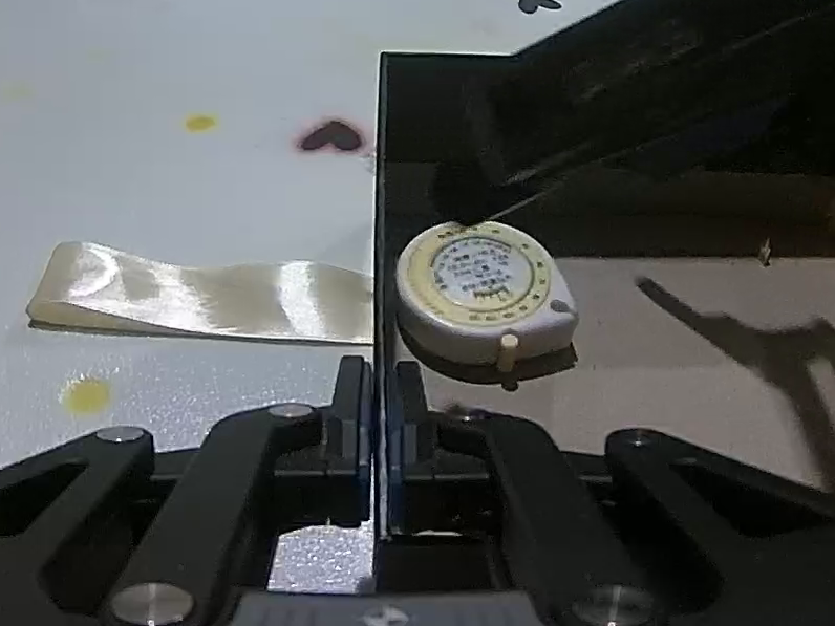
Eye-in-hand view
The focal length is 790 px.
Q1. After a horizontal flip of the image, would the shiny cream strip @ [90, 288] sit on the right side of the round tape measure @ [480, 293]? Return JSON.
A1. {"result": "yes"}

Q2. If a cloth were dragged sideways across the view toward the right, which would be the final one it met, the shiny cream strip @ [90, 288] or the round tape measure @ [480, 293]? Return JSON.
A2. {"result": "the round tape measure"}

